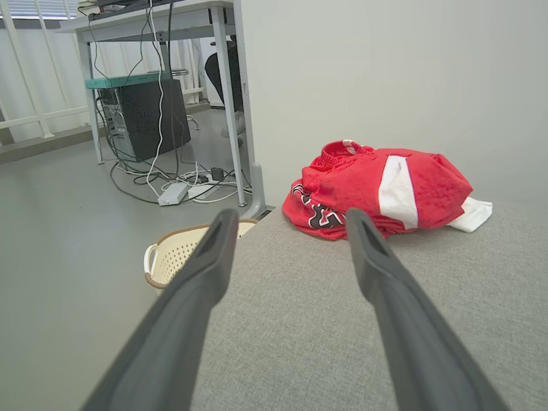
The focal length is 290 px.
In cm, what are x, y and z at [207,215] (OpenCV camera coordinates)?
(-28.0, 4.4, 121.5)

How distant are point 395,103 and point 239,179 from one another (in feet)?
2.317

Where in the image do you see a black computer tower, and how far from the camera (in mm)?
(148, 118), 1841 mm

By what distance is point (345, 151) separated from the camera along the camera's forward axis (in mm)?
475

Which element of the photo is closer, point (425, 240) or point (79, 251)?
point (425, 240)

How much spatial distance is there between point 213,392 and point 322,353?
3.48 inches

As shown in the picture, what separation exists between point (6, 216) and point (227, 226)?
1784 mm

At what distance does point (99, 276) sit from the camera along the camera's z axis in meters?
0.942

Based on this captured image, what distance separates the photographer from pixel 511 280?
0.256 meters

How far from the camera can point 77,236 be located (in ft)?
3.827

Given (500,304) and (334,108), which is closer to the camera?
(500,304)

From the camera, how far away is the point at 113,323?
0.762 meters

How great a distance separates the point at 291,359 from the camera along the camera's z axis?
0.230m

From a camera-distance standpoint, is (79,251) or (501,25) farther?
(79,251)

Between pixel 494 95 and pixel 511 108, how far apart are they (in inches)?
1.80

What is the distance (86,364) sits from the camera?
0.664 metres

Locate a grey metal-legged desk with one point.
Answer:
(229,112)

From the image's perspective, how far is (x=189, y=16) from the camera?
1027 millimetres

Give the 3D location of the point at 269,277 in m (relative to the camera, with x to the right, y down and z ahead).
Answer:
(-0.005, 0.080, 0.319)
